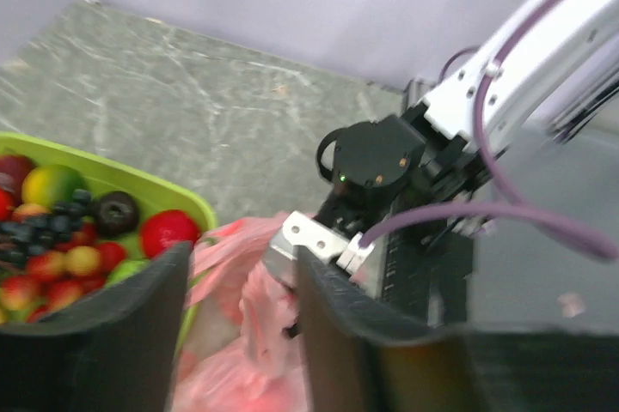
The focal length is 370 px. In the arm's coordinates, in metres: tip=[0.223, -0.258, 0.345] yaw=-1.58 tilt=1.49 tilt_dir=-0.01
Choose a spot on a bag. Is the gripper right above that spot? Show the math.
Bag: at (239, 364)
Spot straight below the gripper: (231, 370)
Offset right in the picture ≈ 0.008 m
Offset up in the picture ≈ 0.006 m
Picture right, in the arm's axes = (cos(yaw), sin(yaw)) = (cos(-1.58), sin(-1.58)) = (-0.009, -1.000)
Picture up, in the arm's axes = (-sin(yaw), cos(yaw)) = (1.000, -0.009)
Move = offset right × picture right + offset up × picture up = 0.008 × (-0.009, -1.000) + 0.006 × (1.000, -0.009) = (0.006, -0.008) m
New position = tip + move = (0.223, -0.258) + (0.006, -0.008) = (0.229, -0.266) m
Length of the move = √(0.006² + (-0.008)²) = 0.010 m
Lined up (within 0.02 m)? 0.010 < 0.02, so yes
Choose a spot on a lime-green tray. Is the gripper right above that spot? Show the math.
Lime-green tray: at (158, 195)
Spot straight below the gripper: (231, 370)
Offset right in the picture ≈ -0.103 m
Offset up in the picture ≈ 0.212 m
Picture right, in the arm's axes = (cos(yaw), sin(yaw)) = (cos(-1.58), sin(-1.58)) = (-0.009, -1.000)
Picture up, in the arm's axes = (-sin(yaw), cos(yaw)) = (1.000, -0.009)
Move = offset right × picture right + offset up × picture up = -0.103 × (-0.009, -1.000) + 0.212 × (1.000, -0.009) = (0.213, 0.101) m
New position = tip + move = (0.223, -0.258) + (0.213, 0.101) = (0.436, -0.157) m
Length of the move = √(0.213² + 0.101²) = 0.236 m
Lined up (within 0.02 m)? 0.236 ≥ 0.02, so no
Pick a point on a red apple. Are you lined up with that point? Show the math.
Red apple: at (7, 169)
Spot straight below the gripper: (231, 370)
Offset right in the picture ≈ -0.289 m
Offset up in the picture ≈ 0.224 m
Picture right, in the arm's axes = (cos(yaw), sin(yaw)) = (cos(-1.58), sin(-1.58)) = (-0.009, -1.000)
Picture up, in the arm's axes = (-sin(yaw), cos(yaw)) = (1.000, -0.009)
Move = offset right × picture right + offset up × picture up = -0.289 × (-0.009, -1.000) + 0.224 × (1.000, -0.009) = (0.227, 0.287) m
New position = tip + move = (0.223, -0.258) + (0.227, 0.287) = (0.450, 0.029) m
Length of the move = √(0.227² + 0.287²) = 0.366 m
Lined up (within 0.02 m)? 0.366 ≥ 0.02, so no
